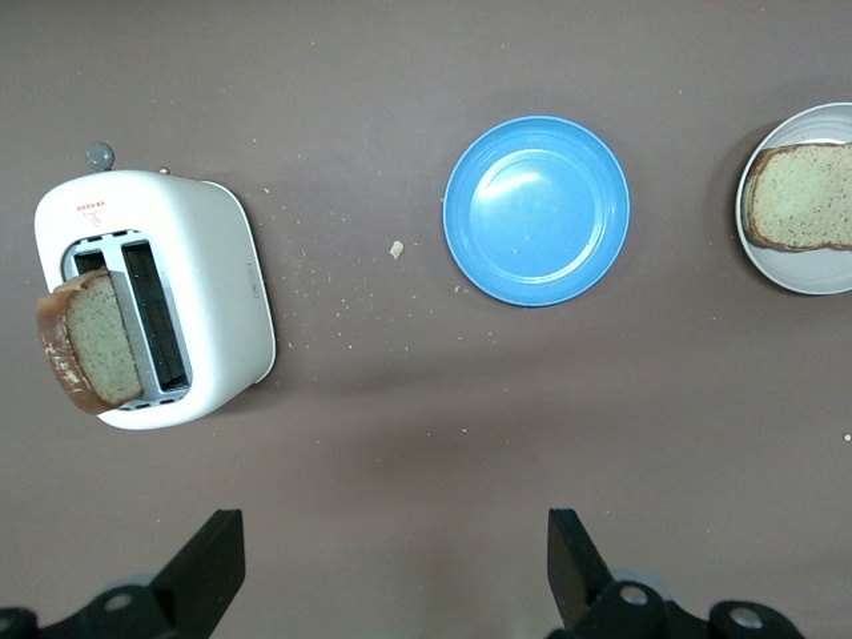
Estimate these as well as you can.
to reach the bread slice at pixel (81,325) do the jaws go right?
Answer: no
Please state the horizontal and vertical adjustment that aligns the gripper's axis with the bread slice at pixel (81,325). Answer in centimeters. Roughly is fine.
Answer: left 25 / up 4
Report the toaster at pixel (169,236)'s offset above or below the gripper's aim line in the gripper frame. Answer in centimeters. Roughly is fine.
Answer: up 11
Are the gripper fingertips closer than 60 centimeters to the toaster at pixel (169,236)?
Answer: yes
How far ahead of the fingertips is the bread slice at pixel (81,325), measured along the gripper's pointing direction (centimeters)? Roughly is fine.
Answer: 22
